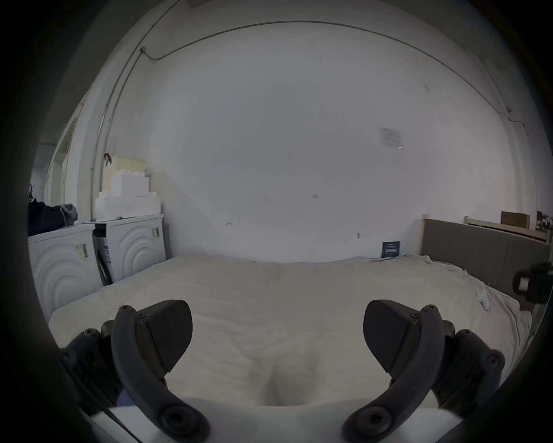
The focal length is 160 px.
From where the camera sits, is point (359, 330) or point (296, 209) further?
point (296, 209)

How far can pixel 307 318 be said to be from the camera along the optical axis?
50.5cm

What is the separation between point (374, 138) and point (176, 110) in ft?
5.999

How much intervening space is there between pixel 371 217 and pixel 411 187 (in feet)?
1.545

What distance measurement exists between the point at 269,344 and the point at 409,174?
4.873ft

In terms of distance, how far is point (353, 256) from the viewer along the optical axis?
3.738 ft

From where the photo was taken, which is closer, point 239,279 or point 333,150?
point 239,279

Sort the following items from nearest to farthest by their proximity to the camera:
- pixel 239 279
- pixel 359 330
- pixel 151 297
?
1. pixel 359 330
2. pixel 151 297
3. pixel 239 279

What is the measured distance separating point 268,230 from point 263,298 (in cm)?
60.1

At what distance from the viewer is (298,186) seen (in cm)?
113.7

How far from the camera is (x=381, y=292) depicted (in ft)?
1.988

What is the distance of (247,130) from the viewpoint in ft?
3.701

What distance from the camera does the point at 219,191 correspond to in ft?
3.948

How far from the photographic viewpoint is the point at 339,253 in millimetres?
1150

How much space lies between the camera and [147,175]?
1.273 m

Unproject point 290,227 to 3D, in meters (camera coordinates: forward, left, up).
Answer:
(1.169, -0.096, -0.036)

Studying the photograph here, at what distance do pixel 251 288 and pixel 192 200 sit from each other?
919 mm

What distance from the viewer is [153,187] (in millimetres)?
1274

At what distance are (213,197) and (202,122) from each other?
0.696 m

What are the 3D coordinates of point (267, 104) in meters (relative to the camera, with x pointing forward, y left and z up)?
(1.085, 0.080, 0.940)

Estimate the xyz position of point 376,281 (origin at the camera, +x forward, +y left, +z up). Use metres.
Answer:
(0.715, -0.514, -0.310)

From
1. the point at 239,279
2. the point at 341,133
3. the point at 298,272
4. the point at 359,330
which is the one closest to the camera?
the point at 359,330
